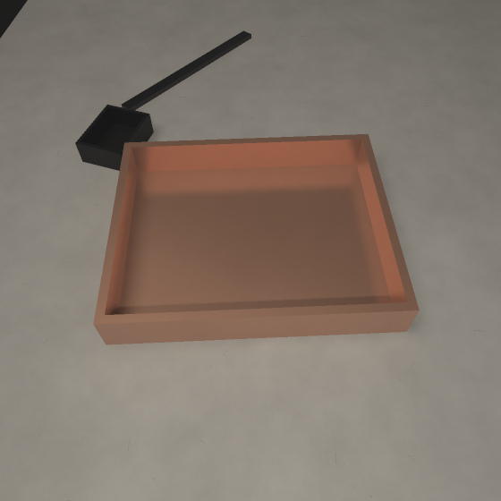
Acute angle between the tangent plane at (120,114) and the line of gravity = 1°
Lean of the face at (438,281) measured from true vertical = 90°
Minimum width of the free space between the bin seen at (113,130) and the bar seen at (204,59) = 2.2cm
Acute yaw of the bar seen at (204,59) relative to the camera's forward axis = 42°
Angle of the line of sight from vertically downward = 36°
